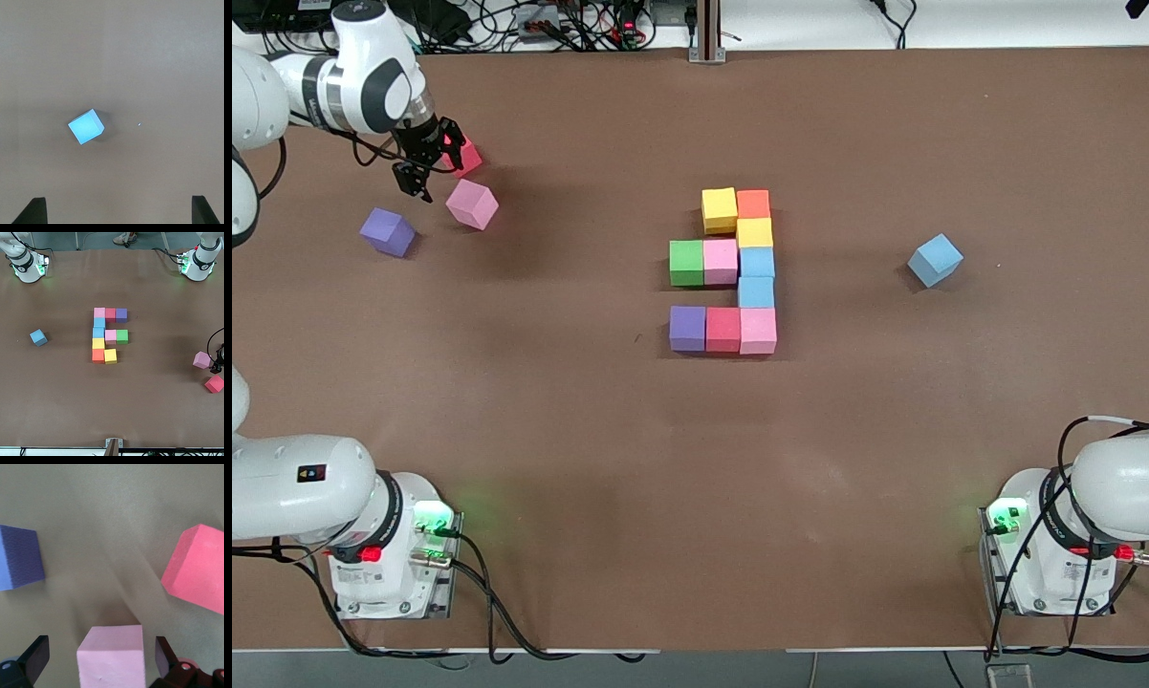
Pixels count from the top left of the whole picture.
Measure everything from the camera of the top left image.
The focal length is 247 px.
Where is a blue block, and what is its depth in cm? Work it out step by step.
Position in the image: (86, 127)
Opposite edges: (74, 135), (100, 119)
Apparent span = sqrt((100 - 74)^2 + (135 - 119)^2) = 31 px
Physical span: about 7.7 cm
Depth = focal length * physical span / apparent span = 247 * 7.7 / 31 = 61.4 cm
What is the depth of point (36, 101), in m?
0.648
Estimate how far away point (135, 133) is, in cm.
65.8
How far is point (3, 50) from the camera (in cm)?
62.7
